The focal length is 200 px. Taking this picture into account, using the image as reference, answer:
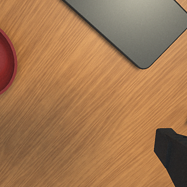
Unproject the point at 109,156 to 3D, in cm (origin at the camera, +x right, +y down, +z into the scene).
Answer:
(2.1, 8.6, 27.8)

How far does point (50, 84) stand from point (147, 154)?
16.1 centimetres

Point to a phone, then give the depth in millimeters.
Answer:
(135, 25), 219 millimeters

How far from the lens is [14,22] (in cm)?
21.3

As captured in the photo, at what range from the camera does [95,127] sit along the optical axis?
26.3cm

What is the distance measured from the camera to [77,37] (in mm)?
225

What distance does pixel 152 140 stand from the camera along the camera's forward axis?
0.904ft

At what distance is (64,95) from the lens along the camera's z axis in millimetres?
245

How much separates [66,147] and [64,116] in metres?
0.046

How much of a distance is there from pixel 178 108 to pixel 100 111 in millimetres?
96

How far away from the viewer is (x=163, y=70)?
0.809 ft

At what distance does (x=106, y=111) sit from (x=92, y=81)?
4.3 centimetres

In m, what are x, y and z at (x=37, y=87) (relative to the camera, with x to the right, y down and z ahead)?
(-0.069, -0.007, 0.239)

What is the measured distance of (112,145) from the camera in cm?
27.4

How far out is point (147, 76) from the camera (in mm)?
247
